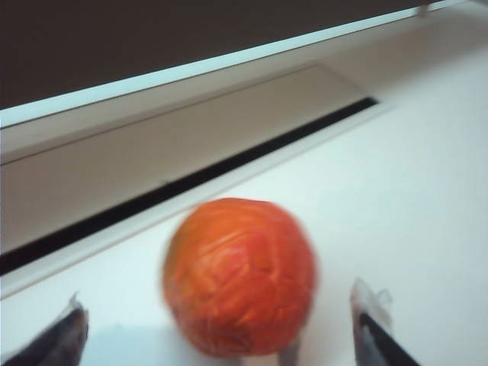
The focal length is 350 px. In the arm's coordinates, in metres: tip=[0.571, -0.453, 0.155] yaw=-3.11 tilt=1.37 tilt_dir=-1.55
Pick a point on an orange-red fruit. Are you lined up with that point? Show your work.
Orange-red fruit: at (249, 309)
Going straight down, the gripper lands: below the image
Offset right in the image: about 0.011 m
Offset up in the image: about 0.020 m
Image right, in the arm's axes = (cos(yaw), sin(yaw)) = (cos(-3.11), sin(-3.11)) = (-1.000, -0.032)
Image up, in the arm's axes = (-sin(yaw), cos(yaw)) = (0.032, -1.000)
Move = offset right * image right + offset up * image up = 0.011 * (-1.000, -0.032) + 0.020 * (0.032, -1.000) = (-0.010, -0.020) m
Goal = tip + move = (0.571, -0.453) + (-0.010, -0.020) = (0.561, -0.473) m
Length of the move = sqrt((-0.010)^2 + (-0.020)^2) = 0.022 m
Lined up (within 0.02 m)? 0.022 >= 0.02, so no
